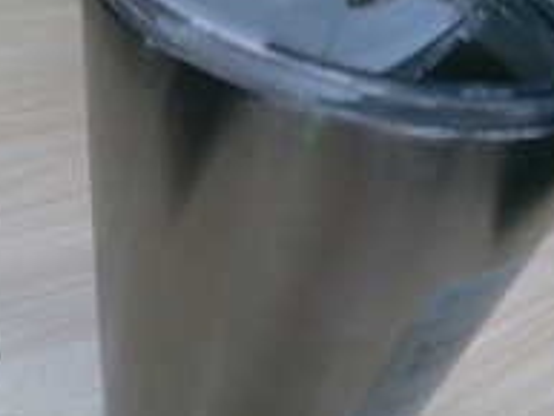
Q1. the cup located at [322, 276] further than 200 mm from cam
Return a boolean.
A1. false

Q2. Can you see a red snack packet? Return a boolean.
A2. false

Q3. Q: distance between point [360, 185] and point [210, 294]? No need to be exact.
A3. 35 mm

